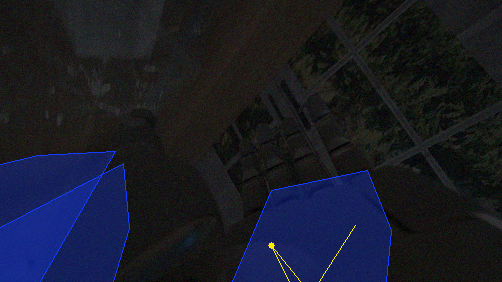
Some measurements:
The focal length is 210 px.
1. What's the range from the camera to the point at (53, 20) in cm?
Close to 18.2 centimetres.
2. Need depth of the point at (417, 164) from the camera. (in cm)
The camera is 34.8 centimetres from the point at (417, 164).
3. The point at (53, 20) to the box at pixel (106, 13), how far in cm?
I get 7.2 centimetres.
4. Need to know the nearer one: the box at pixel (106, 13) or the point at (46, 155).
the box at pixel (106, 13)
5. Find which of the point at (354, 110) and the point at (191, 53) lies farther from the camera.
The point at (354, 110) is further away.
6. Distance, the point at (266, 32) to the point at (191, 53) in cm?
That's roughly 13.1 centimetres.
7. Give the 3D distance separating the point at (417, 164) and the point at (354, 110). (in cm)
Close to 13.7 centimetres.
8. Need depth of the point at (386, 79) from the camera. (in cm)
I'd estimate 36.2 centimetres.
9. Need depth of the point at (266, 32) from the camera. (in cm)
Roughly 34.8 centimetres.
